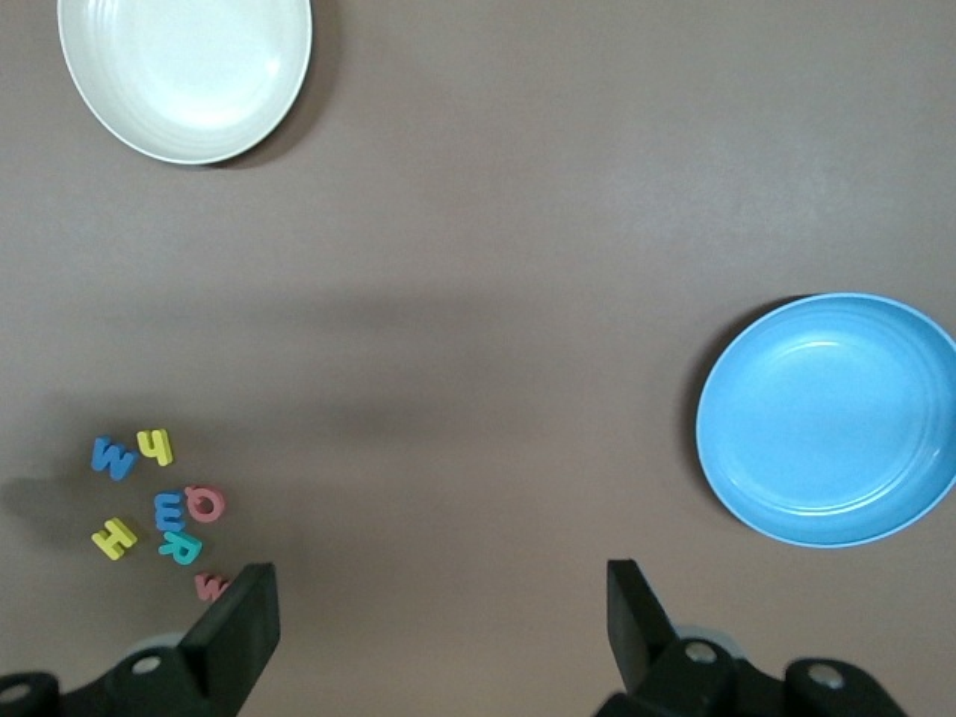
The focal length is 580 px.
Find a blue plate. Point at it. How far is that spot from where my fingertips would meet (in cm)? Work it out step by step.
Where the fingertips would meet: pixel (443, 571), depth ≈ 16.4 cm
Blue plate: pixel (828, 410), depth ≈ 44.3 cm
Ahead = object depth − fingertip depth = 44.3 − 16.4 = 27.9 cm
Right of the fingertips ≈ 27.9 cm
Down from the fingertips ≈ -2.2 cm
Distance = √(ahead² + right² + down²) = √(27.9² + 27.9² + (-2.2)²) = 39.5 cm
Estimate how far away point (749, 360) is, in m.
0.439
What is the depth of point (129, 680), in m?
0.100
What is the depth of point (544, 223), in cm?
44.8
